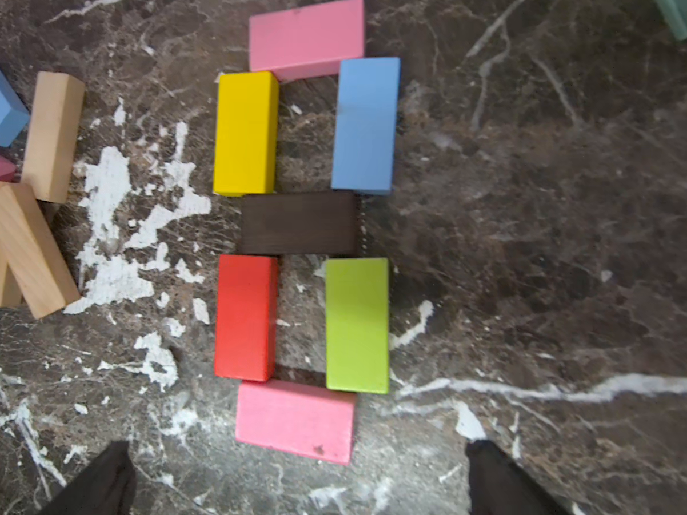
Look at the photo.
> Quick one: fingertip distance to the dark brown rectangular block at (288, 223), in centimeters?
11.8 cm.
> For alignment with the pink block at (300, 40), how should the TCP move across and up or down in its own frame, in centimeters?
Left 0.1 cm and up 8.8 cm.
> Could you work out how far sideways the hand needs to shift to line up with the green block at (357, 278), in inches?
Right 1.1 in.
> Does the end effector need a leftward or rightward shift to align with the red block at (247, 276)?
Left.
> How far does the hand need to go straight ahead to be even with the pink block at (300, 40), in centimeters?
15.8 cm.
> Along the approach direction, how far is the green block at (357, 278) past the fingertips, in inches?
3.8 in.
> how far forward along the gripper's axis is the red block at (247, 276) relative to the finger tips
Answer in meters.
0.111 m.
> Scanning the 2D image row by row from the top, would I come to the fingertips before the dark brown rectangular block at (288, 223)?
No.
